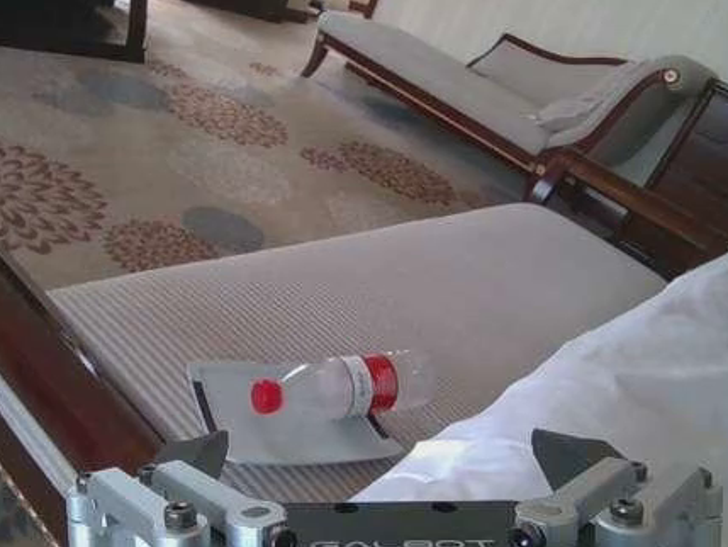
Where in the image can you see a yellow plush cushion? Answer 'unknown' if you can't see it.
unknown
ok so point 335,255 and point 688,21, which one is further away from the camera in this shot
point 688,21
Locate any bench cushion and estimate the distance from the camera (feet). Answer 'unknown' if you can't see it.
360,291, 3 ft
